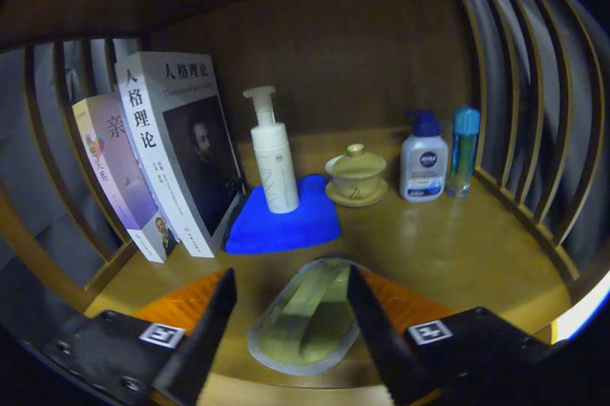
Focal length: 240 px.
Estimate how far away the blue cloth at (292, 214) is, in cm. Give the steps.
True span ≈ 12.9 cm
Edges: (230, 229), (333, 205)
Span in pixels = √((333 - 230)² + (229 - 205)²) = 106 px
Depth = focal length · true span / span in pixels = 240 · 12.9 / 106 = 29.2 cm
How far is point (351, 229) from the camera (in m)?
0.28
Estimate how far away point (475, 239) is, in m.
0.21
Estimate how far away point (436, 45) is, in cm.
27.0
